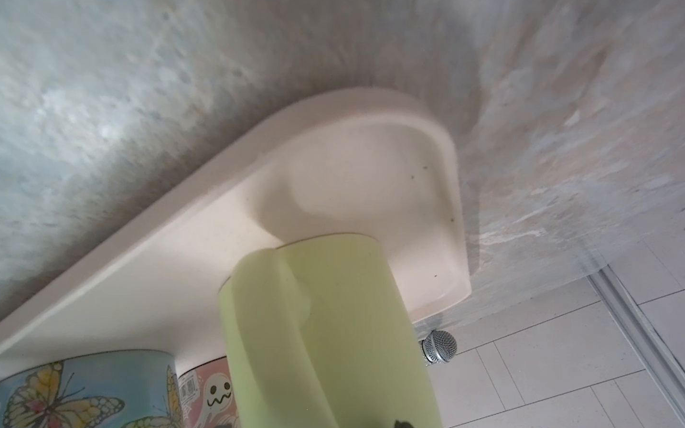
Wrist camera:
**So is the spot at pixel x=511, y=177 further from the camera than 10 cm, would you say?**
yes

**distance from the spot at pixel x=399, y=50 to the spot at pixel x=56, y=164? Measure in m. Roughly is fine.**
Around 0.07 m.

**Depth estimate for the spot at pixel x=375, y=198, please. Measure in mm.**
Approximately 110 mm.

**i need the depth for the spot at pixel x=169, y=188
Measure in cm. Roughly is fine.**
7 cm, roughly.

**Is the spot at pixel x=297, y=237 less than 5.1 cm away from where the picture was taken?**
no

